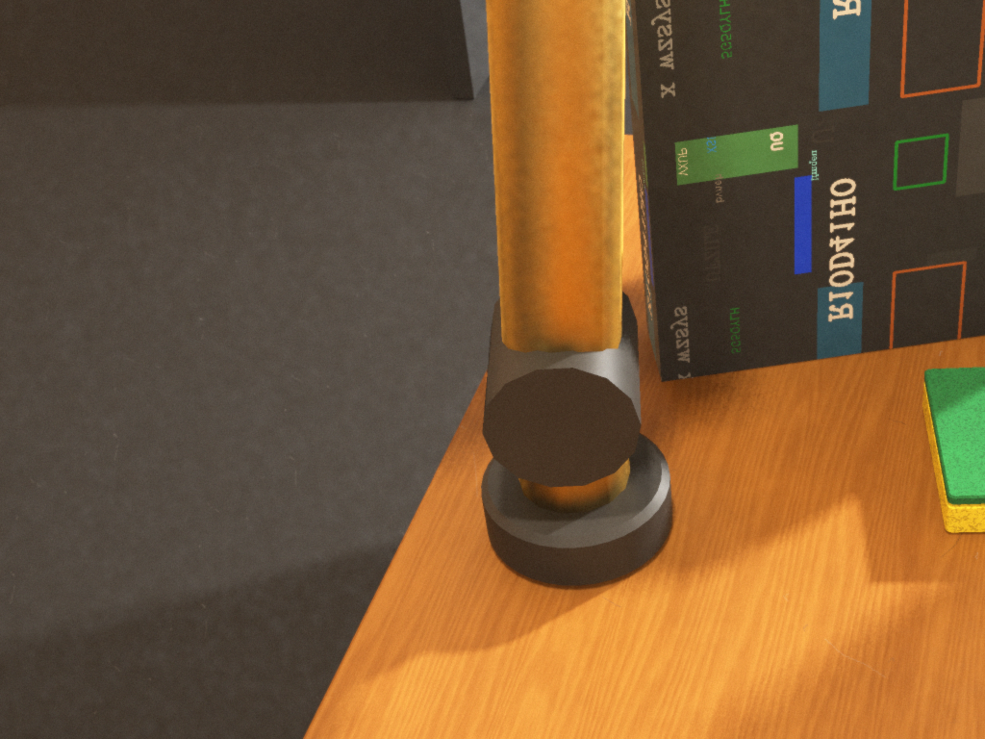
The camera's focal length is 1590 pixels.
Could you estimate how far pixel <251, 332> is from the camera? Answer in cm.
215

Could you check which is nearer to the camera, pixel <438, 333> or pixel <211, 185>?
pixel <438, 333>

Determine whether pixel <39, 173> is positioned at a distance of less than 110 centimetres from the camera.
no

